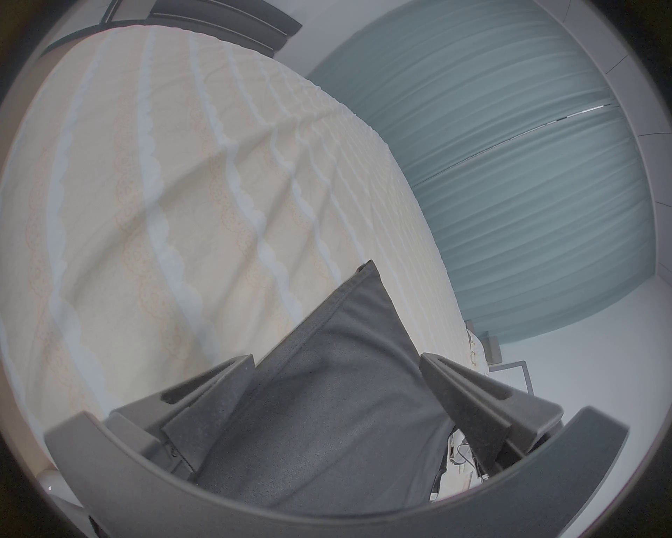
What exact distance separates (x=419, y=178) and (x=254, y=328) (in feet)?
5.112

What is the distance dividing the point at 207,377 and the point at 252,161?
19.3 centimetres

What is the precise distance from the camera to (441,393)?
0.210 feet

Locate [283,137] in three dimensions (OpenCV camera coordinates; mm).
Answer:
(-73, -184, 215)

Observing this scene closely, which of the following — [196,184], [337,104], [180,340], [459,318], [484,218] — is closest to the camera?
[180,340]

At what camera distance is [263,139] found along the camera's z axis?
0.179m

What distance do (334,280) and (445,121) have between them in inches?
63.62

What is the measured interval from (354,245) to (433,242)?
0.939m

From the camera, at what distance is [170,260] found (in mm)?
92

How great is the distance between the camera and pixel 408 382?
24.2cm

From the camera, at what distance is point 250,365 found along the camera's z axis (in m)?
0.090

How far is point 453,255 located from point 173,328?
1.652 m

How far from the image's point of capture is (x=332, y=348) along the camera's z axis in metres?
0.166

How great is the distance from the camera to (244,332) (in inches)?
4.52

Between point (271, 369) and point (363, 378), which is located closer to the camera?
point (271, 369)

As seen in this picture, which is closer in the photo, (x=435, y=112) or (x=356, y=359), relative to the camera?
(x=356, y=359)

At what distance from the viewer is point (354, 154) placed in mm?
420

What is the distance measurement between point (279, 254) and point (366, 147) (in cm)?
59.8

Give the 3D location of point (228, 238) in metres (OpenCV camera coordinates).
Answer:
(-0.083, -0.023, 0.128)

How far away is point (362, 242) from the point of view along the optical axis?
0.288 metres

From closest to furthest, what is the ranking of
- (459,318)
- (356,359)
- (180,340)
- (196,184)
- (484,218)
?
(180,340), (196,184), (356,359), (459,318), (484,218)

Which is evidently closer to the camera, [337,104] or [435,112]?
[337,104]

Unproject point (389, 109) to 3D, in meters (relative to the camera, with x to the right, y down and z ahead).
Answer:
(0.448, -1.318, 1.175)
